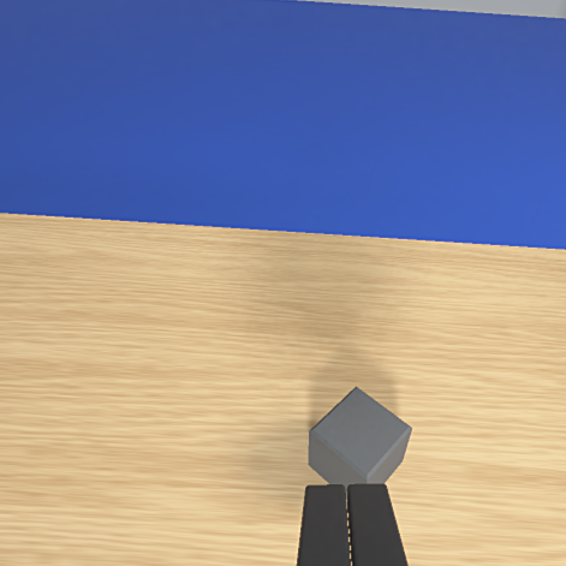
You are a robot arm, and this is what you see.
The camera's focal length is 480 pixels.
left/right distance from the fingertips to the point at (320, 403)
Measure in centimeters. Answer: 1.1 centimeters left.
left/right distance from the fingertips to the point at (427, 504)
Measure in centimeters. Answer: 4.3 centimeters right.
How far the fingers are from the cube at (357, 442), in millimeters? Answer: 68 millimeters.
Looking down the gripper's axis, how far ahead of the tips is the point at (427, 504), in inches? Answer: 3.3 inches.
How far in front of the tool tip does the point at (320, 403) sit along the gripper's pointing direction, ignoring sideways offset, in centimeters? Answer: 12.3 centimeters.
